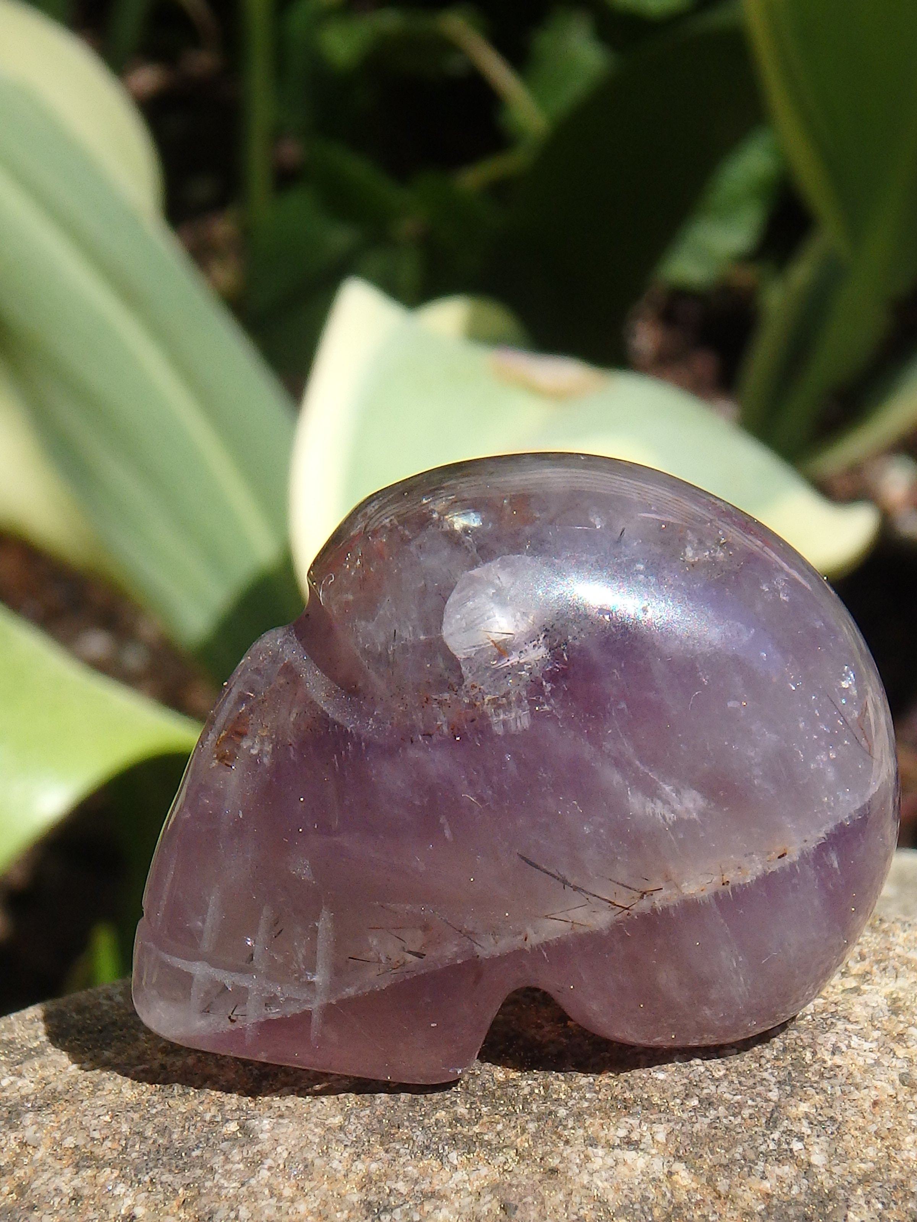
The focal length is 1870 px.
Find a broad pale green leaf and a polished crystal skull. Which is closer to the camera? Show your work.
Broad pale green leaf: at (521, 408), depth: about 16.3 cm
Polished crystal skull: at (525, 785), depth: about 11.2 cm
Comparison: 11.2 < 16.3
Answer: polished crystal skull
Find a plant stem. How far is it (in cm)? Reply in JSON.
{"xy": [495, 72], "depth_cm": 23.5}
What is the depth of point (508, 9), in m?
0.258
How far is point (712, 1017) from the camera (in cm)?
11.7
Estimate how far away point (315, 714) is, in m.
0.114
